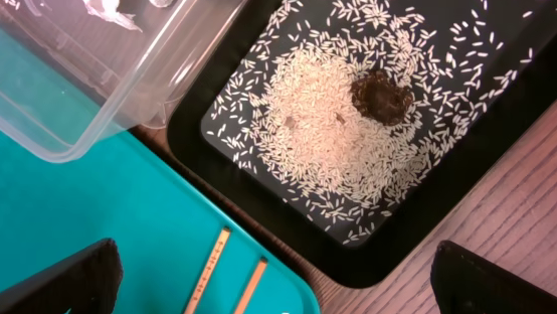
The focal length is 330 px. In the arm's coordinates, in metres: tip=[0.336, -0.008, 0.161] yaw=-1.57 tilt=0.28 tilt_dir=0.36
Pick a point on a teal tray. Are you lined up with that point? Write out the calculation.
Teal tray: pixel (39, 208)
Spot straight below the gripper: (296, 148)
Error right in the picture ≈ -0.235 m
Error up in the picture ≈ -0.063 m
Picture right, in the arm's axes = (cos(yaw), sin(yaw)) = (cos(-1.57), sin(-1.57)) = (0.001, -1.000)
Picture up, in the arm's axes = (-sin(yaw), cos(yaw)) = (1.000, 0.001)
Move = error right × picture right + error up × picture up = -0.235 × (0.001, -1.000) + (-0.063) × (1.000, 0.001) = (-0.063, 0.235) m
Goal = tip + move = (0.336, -0.008) + (-0.063, 0.235) = (0.273, 0.227) m
Distance to move = √((-0.063)² + 0.235²) = 0.243 m
Lined up (within 0.02 m)? 0.243 ≥ 0.02, so no
